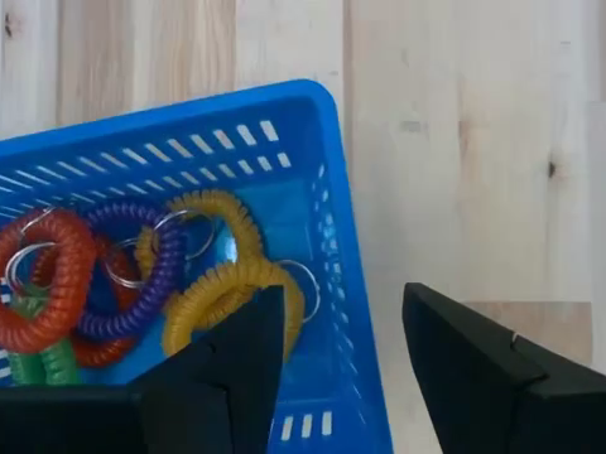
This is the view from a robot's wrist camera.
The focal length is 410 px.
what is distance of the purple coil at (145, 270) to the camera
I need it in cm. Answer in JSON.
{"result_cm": 15.4}

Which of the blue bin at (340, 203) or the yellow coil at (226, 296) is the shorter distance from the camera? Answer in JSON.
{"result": "blue bin"}

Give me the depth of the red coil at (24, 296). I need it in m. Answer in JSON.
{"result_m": 0.143}

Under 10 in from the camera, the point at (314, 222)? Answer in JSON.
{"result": true}

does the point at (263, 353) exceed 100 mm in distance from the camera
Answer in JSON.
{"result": false}

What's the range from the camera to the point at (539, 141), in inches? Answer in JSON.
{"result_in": 6.0}

